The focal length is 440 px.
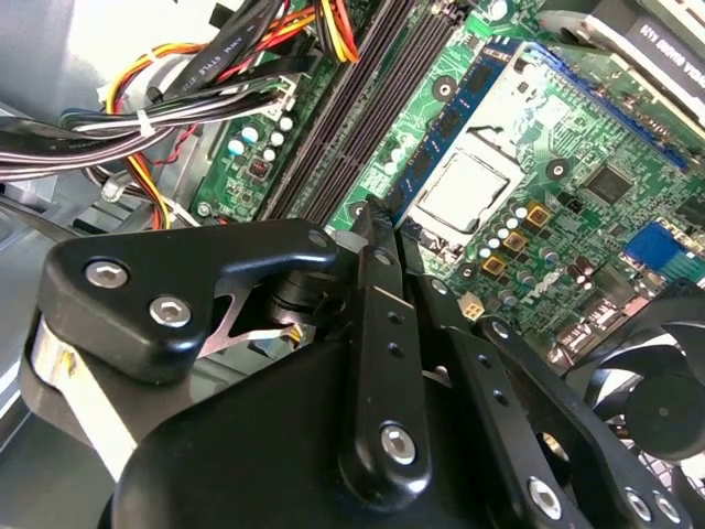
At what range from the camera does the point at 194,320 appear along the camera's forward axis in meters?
0.072

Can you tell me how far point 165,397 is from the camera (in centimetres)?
6.8

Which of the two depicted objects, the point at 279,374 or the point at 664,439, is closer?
the point at 279,374

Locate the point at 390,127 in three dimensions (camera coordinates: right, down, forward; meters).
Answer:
(0.019, -0.066, 0.213)

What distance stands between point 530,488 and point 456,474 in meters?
0.011

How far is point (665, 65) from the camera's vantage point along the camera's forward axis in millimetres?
135

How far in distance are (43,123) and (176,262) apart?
0.104 meters

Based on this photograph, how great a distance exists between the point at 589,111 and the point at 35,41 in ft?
0.892

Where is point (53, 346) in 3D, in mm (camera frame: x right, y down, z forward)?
(-49, 14, 71)

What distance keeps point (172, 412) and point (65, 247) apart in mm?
33

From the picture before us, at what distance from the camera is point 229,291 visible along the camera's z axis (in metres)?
0.091

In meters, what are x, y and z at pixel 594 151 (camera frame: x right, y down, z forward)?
(0.124, -0.057, 0.221)

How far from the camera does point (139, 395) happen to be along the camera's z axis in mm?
67

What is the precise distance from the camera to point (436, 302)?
0.116 meters

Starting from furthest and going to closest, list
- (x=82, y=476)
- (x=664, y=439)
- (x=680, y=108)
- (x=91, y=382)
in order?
(x=82, y=476) → (x=664, y=439) → (x=680, y=108) → (x=91, y=382)

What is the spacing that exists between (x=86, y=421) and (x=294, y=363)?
0.034m

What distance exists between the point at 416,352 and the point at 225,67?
0.398ft

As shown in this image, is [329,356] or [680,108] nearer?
[329,356]

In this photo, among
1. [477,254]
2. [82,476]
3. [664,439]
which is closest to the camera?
[664,439]

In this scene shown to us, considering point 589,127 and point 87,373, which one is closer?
point 87,373

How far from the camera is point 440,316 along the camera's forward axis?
0.360 feet

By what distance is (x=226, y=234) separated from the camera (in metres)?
0.097

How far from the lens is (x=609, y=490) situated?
7.8cm
